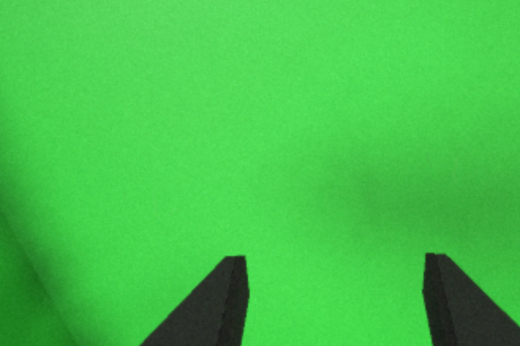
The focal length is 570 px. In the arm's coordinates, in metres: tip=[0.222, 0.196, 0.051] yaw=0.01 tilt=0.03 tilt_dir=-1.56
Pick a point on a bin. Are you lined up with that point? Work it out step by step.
Bin: pixel (335, 120)
Going straight down, the gripper lands at: (334, 143)
Gap right in the image ~ 0.001 m
Gap up in the image ~ 0.009 m
Image right, in the arm's axes = (cos(yaw), sin(yaw)) = (cos(0.01), sin(0.01)) = (1.000, 0.010)
Image up, in the arm's axes = (-sin(yaw), cos(yaw)) = (-0.010, 1.000)
Move = gap right * image right + gap up * image up = 0.001 * (1.000, 0.010) + 0.009 * (-0.010, 1.000) = (0.001, 0.009) m
Target = tip + move = (0.222, 0.196) + (0.001, 0.009) = (0.223, 0.205) m
Length of the move = sqrt(0.001**2 + 0.009**2) = 0.009 m
Lined up (within 0.02 m)? 0.009 < 0.02, so yes
